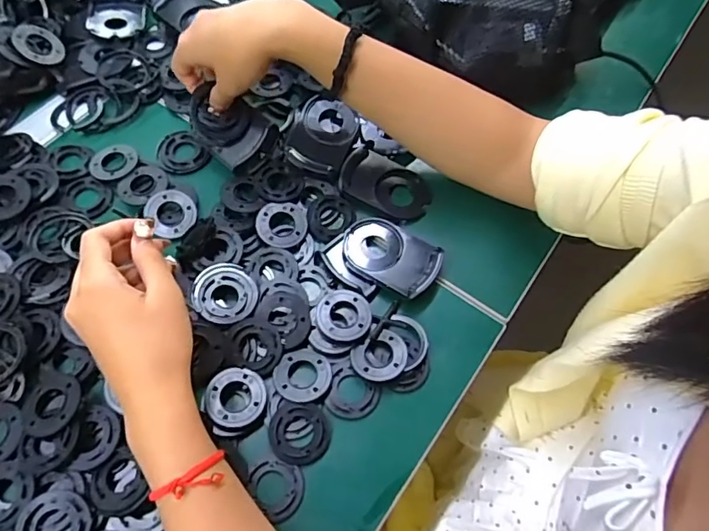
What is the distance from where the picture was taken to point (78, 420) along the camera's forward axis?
357 mm

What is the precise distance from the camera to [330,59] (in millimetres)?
383

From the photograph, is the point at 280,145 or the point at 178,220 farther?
the point at 280,145

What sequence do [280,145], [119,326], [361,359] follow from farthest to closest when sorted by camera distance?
[280,145]
[361,359]
[119,326]

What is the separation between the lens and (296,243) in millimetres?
441

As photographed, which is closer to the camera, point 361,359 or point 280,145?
point 361,359

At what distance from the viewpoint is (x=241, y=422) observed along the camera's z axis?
0.37 meters

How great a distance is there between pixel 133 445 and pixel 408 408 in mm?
194

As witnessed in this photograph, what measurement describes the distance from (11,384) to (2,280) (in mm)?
86

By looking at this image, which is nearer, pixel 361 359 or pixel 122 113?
pixel 361 359

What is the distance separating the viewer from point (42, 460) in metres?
0.35

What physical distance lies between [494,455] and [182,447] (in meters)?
0.30

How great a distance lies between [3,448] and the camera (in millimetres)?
354

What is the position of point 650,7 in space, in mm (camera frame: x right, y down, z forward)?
(360, -315, 616)

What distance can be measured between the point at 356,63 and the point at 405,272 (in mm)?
170

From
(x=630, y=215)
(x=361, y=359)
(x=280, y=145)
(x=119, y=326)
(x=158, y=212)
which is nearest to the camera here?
(x=119, y=326)

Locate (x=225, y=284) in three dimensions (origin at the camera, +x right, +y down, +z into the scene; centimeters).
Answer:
(-10.5, 1.5, 41.1)

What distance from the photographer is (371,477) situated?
0.37 meters

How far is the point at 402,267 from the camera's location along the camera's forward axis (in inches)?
16.93

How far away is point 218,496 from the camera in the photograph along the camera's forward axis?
0.30 m

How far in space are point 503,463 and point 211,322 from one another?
288mm

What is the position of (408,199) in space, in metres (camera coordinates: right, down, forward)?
(0.050, -0.061, 0.470)

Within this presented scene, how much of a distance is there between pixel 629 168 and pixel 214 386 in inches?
12.96
